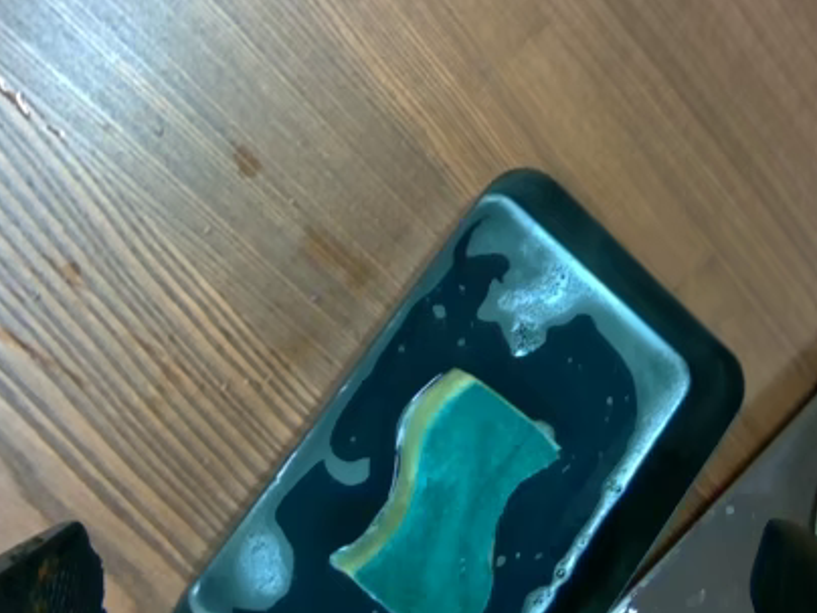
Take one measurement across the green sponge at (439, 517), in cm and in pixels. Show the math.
Actual size ≈ 12.3 cm
Endpoints: (392, 611), (501, 397)
Size in pixels = sqrt((501 - 392)^2 + (611 - 397)^2) = 240 px
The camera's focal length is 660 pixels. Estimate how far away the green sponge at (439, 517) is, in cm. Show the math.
Distance from the camera = focal length * actual size / size in pixels = 660 * 12.3 / 240 = 33.8 cm
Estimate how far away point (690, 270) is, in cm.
38.3
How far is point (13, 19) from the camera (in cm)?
27.1
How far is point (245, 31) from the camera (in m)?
0.30
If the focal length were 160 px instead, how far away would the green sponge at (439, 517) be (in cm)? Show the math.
Distance from the camera = focal length * actual size / size in pixels = 160 * 12.3 / 240 = 8.2 cm
